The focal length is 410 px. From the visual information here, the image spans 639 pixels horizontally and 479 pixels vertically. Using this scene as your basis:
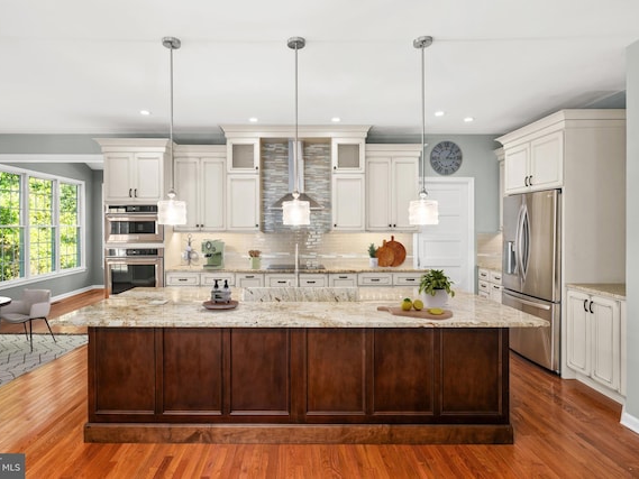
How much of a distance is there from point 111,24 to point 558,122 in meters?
3.91

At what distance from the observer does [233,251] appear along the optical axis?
5748 mm

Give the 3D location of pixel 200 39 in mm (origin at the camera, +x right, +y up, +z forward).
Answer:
(-852, 1427, 2884)

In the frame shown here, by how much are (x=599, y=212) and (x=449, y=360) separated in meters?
2.39

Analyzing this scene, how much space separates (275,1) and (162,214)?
1.57m

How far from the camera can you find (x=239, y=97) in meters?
4.11

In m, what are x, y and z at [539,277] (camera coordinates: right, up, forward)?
(2.22, -0.39, 4.19)

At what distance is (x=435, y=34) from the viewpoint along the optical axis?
2887 mm

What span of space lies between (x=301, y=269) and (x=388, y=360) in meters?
2.69

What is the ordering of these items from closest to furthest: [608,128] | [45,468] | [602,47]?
[45,468]
[602,47]
[608,128]

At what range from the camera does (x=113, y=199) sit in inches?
201

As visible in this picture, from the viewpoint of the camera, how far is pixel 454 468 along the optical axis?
8.19 feet

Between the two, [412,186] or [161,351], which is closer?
[161,351]

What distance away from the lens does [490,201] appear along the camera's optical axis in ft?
19.0

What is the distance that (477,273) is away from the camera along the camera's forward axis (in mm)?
5770

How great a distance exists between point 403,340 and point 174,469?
5.38 feet

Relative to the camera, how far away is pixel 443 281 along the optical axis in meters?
2.89

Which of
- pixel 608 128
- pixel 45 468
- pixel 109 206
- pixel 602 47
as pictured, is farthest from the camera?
pixel 109 206

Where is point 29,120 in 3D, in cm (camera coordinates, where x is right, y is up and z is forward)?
(-353, 145, 485)

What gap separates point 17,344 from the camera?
15.9 ft

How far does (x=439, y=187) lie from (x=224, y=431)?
172 inches

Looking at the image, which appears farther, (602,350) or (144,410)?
(602,350)
